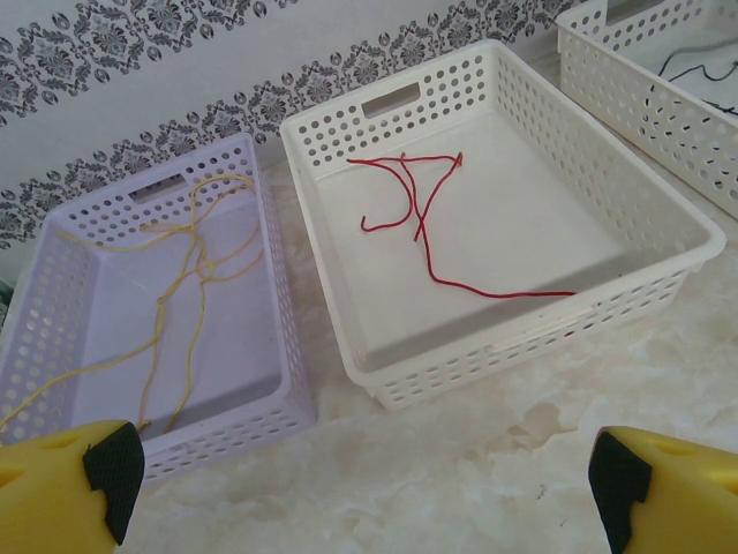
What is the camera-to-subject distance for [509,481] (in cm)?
30.4

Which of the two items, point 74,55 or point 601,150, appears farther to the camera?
point 74,55

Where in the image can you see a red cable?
[422,222]

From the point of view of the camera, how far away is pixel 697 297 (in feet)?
1.130

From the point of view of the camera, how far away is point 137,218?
21.33 inches

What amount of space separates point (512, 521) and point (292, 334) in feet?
0.692

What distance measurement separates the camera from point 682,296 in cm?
34.8

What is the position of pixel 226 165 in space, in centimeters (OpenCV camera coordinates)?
(-15.5, -13.2, 51.9)

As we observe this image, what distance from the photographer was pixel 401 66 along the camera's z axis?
0.546 m

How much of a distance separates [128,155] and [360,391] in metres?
0.401

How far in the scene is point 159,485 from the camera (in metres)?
0.368

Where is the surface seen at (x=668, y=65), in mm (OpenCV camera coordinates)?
(345, -242, 503)

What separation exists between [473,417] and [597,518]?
97mm

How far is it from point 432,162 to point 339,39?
17.2 cm

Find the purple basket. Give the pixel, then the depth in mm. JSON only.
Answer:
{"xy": [220, 433], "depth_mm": 321}

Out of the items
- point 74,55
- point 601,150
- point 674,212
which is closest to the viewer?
point 674,212

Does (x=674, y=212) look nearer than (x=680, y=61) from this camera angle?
Yes

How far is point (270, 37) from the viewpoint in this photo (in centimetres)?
48.5

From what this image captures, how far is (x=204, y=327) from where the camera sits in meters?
0.453
